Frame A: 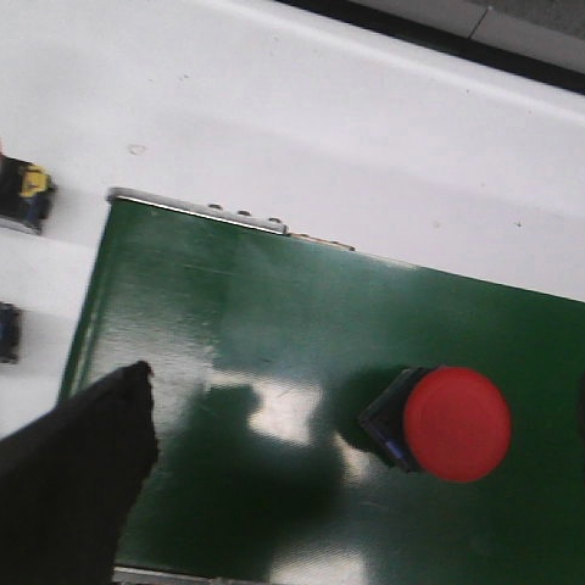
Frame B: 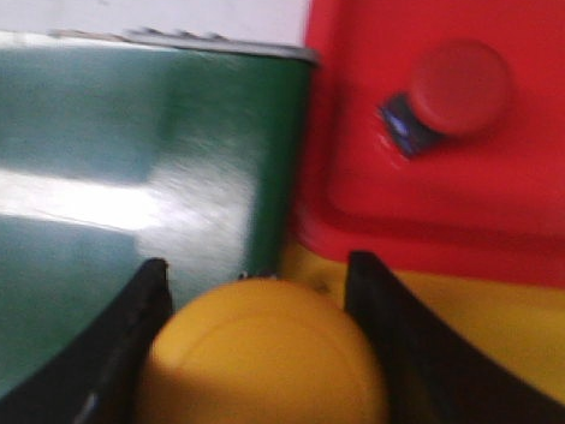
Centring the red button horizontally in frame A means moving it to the left.
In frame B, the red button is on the right.
